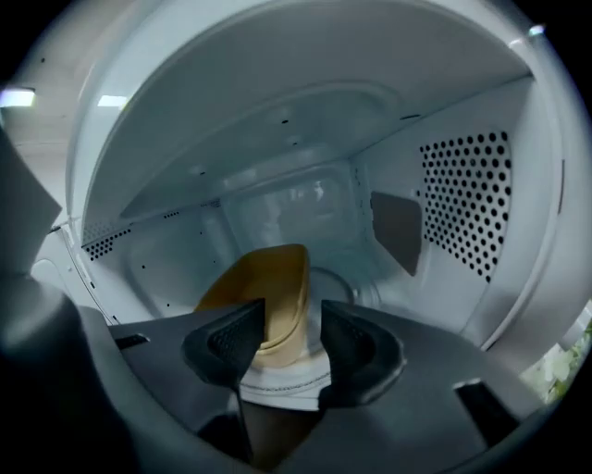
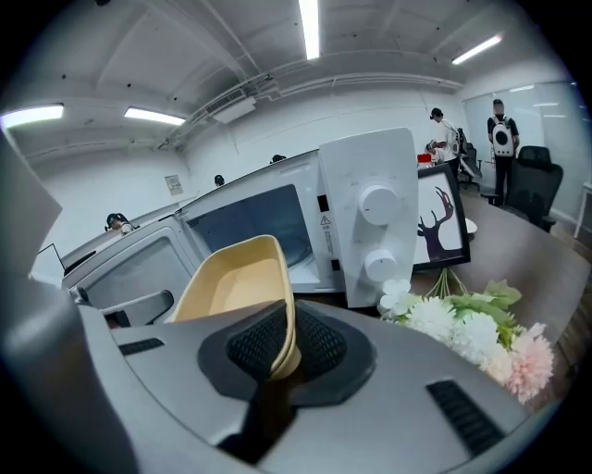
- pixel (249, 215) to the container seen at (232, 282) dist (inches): 15.5
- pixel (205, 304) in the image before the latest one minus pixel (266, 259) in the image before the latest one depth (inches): -3.8
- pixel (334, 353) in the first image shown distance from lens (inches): 2.9
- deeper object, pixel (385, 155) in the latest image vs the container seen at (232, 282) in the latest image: container seen at (232, 282) in the latest image
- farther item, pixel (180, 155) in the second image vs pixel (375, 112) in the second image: pixel (180, 155) in the second image
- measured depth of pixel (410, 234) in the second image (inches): 5.4
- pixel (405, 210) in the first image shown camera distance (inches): 4.2
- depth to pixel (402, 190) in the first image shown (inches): 4.1
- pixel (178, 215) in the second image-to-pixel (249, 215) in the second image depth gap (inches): 9.9
